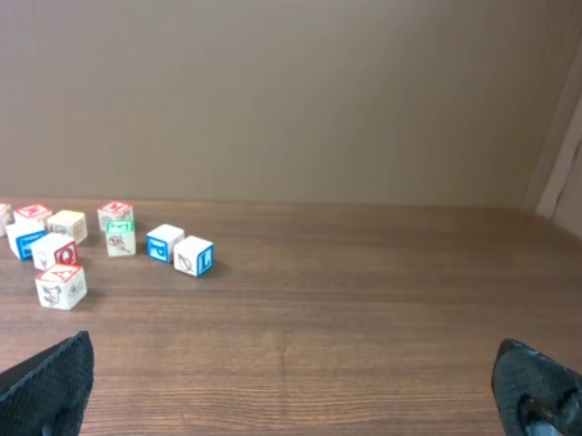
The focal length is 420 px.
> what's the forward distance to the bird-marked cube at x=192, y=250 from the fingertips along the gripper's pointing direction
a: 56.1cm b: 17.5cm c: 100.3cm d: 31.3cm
d
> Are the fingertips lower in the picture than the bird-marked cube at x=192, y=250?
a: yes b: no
a
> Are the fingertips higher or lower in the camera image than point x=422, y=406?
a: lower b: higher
b
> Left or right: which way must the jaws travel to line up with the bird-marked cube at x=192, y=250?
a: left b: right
a
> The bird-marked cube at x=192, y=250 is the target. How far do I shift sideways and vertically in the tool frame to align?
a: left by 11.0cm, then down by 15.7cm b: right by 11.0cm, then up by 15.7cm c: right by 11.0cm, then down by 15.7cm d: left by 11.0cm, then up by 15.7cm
a
